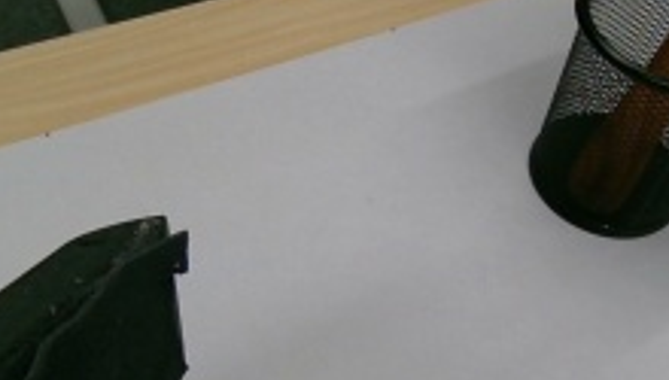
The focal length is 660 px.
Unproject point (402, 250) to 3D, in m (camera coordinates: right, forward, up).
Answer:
(0.033, 0.308, -0.029)

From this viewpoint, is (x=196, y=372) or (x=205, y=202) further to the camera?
(x=205, y=202)

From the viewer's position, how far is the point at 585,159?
293mm

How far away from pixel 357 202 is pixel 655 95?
0.479 feet

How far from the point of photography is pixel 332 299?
0.959ft

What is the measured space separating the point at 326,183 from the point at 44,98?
0.583ft

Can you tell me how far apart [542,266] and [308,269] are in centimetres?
11.0

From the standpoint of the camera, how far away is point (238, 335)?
0.924 ft

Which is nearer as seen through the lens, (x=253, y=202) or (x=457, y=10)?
(x=253, y=202)

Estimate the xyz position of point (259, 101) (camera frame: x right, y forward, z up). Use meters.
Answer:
(-0.039, 0.373, 0.047)

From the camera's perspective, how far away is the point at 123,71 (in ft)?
1.376

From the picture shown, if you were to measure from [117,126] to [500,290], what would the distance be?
21.1 centimetres

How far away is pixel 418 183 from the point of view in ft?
1.100

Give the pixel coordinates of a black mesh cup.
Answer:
(655, 101)

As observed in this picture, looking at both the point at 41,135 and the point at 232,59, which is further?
the point at 232,59

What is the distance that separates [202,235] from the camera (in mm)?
315

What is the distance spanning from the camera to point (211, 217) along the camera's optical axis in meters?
0.322

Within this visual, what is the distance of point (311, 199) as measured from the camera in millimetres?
329
